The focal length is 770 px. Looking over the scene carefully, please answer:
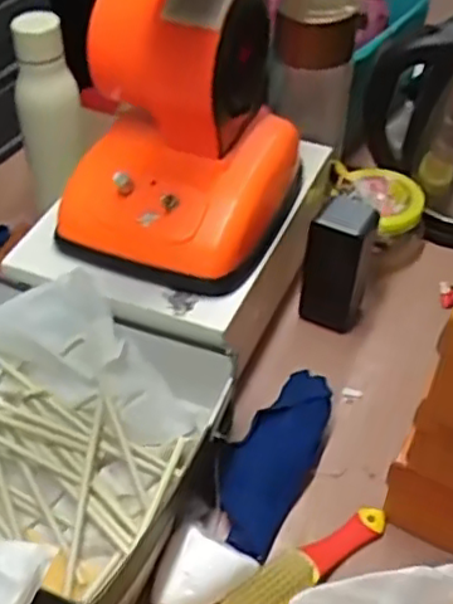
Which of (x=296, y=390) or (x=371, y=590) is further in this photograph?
(x=296, y=390)

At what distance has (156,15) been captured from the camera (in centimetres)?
62.3

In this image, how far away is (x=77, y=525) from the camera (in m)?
0.608

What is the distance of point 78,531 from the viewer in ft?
1.990

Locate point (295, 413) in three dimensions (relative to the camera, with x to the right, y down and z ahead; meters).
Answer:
(0.059, 0.095, 0.655)

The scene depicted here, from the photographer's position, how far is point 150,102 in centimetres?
65.8

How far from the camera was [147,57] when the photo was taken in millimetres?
638

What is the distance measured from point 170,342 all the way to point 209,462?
109 millimetres

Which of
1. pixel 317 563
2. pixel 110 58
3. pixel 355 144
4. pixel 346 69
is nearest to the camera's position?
pixel 317 563

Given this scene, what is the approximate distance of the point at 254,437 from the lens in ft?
2.166

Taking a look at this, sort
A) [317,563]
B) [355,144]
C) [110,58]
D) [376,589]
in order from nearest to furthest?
[376,589], [317,563], [110,58], [355,144]

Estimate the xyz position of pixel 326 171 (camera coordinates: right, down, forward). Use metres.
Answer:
(0.109, -0.142, 0.865)

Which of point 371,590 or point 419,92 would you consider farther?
point 419,92

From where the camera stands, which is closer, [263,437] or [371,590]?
[371,590]

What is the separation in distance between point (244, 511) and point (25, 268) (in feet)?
0.959

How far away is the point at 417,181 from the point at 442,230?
6.2cm

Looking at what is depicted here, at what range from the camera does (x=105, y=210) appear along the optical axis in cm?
67.8

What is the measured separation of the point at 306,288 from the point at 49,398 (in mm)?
275

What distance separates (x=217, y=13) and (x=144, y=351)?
0.927 feet

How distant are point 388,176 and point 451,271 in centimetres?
12.5

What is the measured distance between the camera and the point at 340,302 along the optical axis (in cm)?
76.8

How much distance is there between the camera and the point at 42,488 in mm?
630

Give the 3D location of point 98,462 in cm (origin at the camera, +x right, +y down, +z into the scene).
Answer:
(-11.0, 13.8, 65.1)
